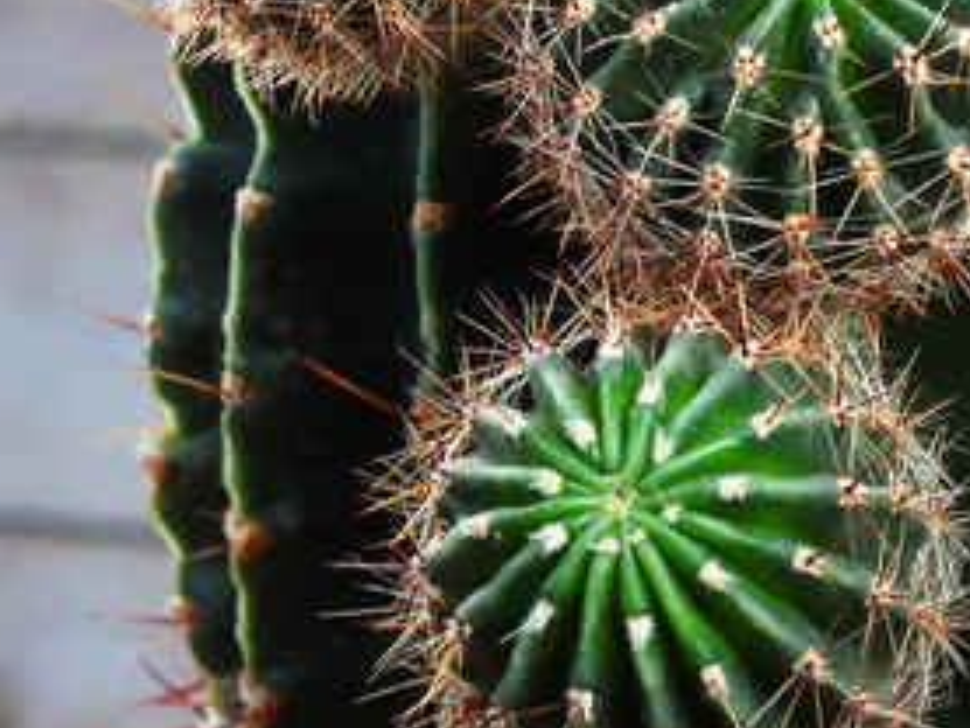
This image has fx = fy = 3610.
> Find the depth of the cactus crown at column 674, row 589. Measure in m.
0.265
